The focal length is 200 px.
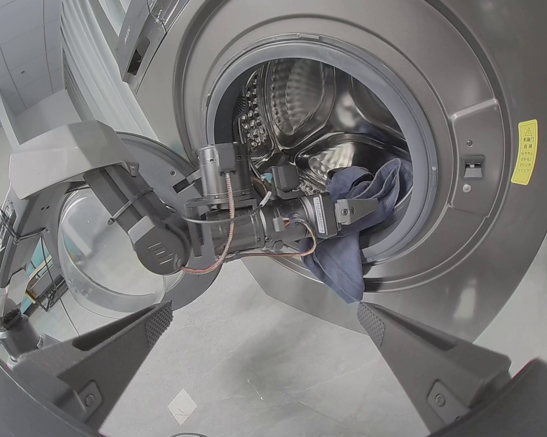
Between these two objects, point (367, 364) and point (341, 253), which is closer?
point (341, 253)

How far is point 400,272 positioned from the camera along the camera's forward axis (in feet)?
0.826

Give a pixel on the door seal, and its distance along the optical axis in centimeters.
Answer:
[420,165], 15.0 centimeters

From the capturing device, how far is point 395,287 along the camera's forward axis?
27.2 centimetres

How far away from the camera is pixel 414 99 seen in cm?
12.0

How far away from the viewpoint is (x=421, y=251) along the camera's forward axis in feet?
0.688

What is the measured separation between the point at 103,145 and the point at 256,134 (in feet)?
1.468

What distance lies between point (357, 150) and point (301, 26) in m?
0.387

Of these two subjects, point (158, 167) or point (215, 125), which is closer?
point (215, 125)

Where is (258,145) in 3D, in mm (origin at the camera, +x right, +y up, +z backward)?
(-42, 222, -568)

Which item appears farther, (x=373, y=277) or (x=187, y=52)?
(x=373, y=277)

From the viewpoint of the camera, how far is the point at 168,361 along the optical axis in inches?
22.91

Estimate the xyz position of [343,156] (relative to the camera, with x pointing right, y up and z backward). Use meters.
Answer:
(0.188, 0.163, -0.497)

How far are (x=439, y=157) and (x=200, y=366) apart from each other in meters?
0.774

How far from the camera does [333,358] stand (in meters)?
0.442

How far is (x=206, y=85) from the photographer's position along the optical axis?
8.81 inches

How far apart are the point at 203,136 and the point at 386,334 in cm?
33.3

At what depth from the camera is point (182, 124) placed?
0.302 meters
